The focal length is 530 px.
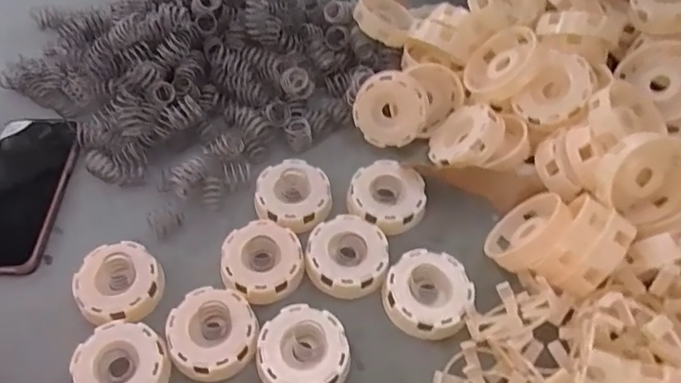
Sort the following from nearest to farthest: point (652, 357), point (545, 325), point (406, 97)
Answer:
1. point (652, 357)
2. point (545, 325)
3. point (406, 97)

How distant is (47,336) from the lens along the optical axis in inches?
15.67

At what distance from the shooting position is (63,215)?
454mm

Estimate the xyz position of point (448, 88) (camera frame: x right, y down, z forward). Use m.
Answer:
(0.098, -0.096, 0.506)

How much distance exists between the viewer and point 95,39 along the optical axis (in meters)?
0.497

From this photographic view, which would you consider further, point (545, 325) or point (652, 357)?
point (545, 325)

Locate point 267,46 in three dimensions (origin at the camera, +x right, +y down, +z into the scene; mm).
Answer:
(-73, -143, 520)

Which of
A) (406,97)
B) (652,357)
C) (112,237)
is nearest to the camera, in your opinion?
(652,357)

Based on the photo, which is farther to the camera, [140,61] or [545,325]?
[140,61]

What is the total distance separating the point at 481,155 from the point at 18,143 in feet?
1.375

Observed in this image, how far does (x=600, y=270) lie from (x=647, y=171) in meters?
0.095

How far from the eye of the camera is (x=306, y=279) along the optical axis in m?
0.434

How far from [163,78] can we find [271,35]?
0.114m

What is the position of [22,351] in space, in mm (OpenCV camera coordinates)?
(-249, 125, 393)

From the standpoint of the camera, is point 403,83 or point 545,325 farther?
point 403,83

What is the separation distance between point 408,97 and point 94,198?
0.972ft

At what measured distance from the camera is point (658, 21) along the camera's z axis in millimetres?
484

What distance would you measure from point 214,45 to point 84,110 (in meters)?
0.144

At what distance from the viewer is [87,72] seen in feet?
1.613

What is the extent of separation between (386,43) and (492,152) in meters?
0.167

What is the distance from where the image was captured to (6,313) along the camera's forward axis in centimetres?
40.6

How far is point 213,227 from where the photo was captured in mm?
448

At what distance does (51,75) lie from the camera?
526mm
